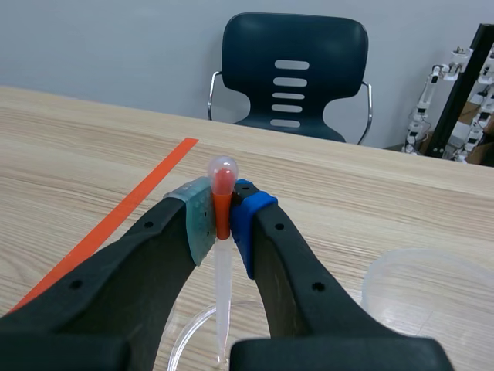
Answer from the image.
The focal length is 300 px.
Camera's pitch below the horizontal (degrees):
37
